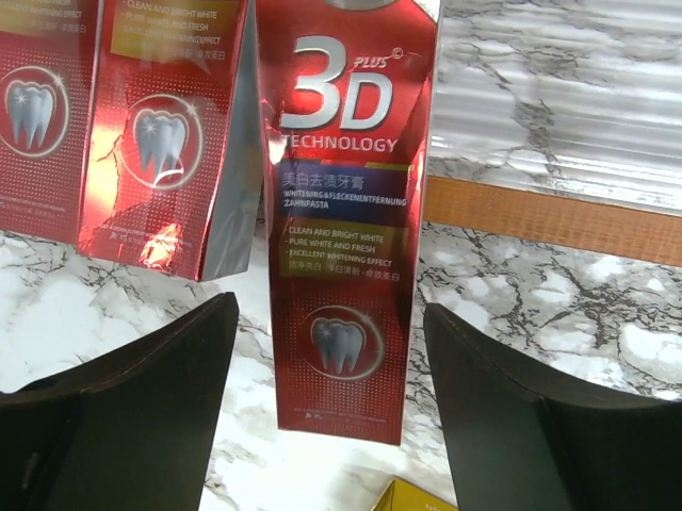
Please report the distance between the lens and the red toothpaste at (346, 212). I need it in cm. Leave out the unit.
14.1
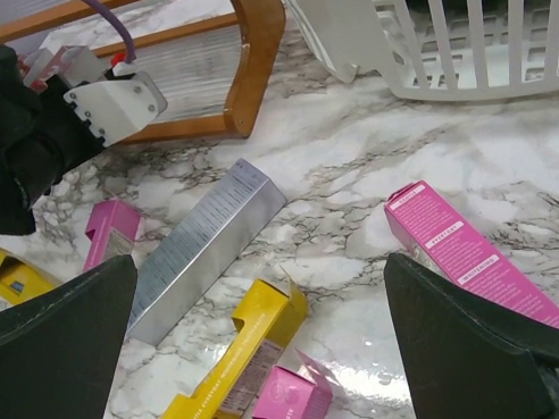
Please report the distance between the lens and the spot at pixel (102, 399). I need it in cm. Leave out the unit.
12.1
